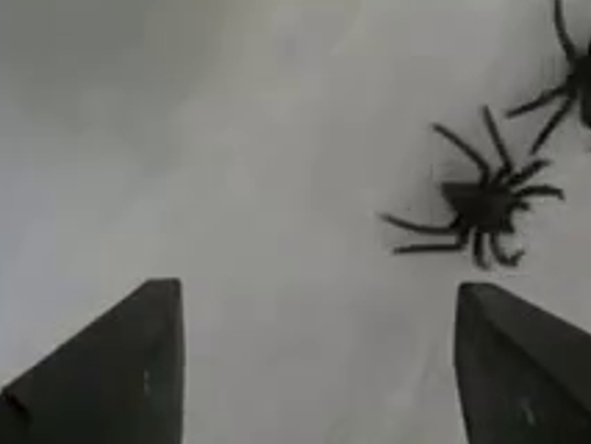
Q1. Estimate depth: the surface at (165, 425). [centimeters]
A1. 9

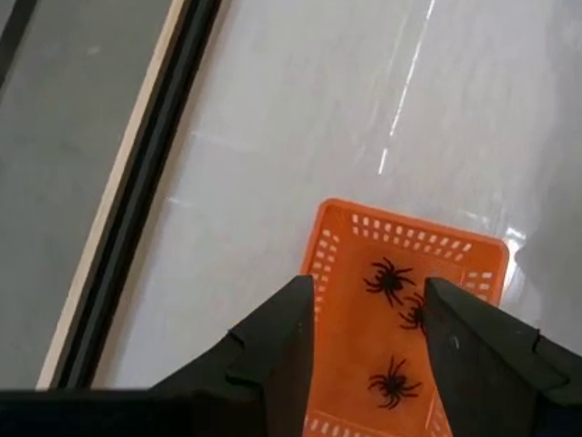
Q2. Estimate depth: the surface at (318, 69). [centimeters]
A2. 34

